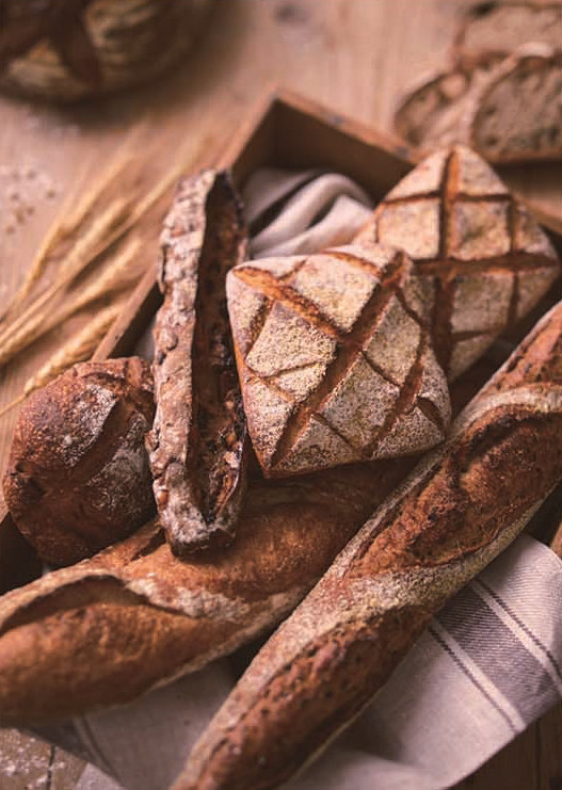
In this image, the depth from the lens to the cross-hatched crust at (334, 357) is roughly 29.2 inches.
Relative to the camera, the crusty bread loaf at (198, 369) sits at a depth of 30.2 inches.
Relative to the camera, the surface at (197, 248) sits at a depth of 31.7 inches.
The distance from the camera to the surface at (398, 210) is 33.2 inches.
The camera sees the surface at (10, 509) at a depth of 29.7 inches.
